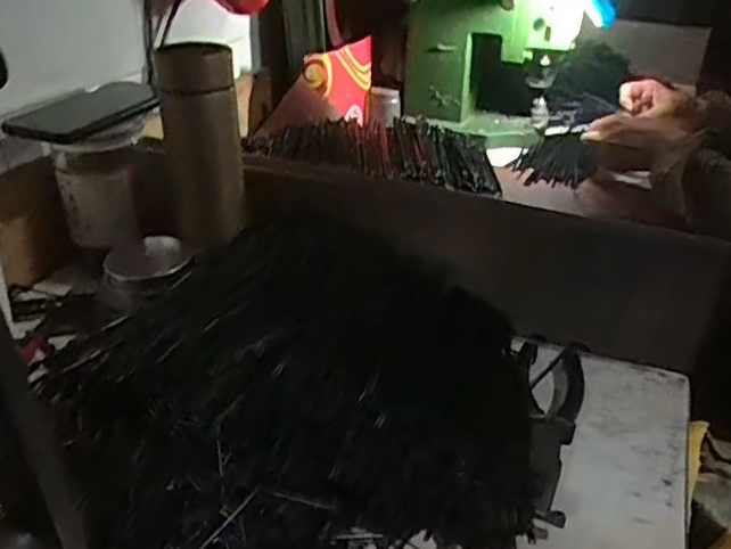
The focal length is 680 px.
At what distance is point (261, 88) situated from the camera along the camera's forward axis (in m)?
0.968

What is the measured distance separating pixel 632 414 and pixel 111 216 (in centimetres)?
48.0

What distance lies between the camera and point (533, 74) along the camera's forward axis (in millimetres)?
1003

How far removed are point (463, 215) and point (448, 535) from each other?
30.5cm

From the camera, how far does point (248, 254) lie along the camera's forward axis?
0.609 meters

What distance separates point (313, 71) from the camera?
36.74 inches

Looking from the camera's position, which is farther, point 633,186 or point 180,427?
point 633,186

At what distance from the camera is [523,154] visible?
103.6cm

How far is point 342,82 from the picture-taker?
3.268ft

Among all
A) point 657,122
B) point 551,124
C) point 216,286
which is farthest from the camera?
point 551,124

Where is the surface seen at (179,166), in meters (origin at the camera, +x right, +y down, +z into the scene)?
(-0.160, -0.093, 0.584)

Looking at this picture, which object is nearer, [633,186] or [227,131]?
[227,131]

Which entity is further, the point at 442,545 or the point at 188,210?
the point at 188,210

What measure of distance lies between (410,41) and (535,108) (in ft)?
0.722

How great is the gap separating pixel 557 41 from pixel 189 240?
63.9 cm

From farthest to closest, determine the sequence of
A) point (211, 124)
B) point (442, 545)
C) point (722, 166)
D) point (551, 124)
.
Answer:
point (551, 124) > point (722, 166) > point (211, 124) > point (442, 545)

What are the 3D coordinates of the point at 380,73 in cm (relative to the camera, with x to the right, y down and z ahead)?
(2.4, -31.4, 106.1)

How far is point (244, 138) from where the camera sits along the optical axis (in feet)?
3.085

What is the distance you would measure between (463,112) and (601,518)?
0.713 meters

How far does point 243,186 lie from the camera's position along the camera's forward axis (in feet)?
1.975

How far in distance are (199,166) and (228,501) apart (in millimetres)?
302

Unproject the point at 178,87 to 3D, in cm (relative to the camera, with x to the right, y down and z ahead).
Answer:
(-15.0, -15.0, 54.4)

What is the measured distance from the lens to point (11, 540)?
0.673ft
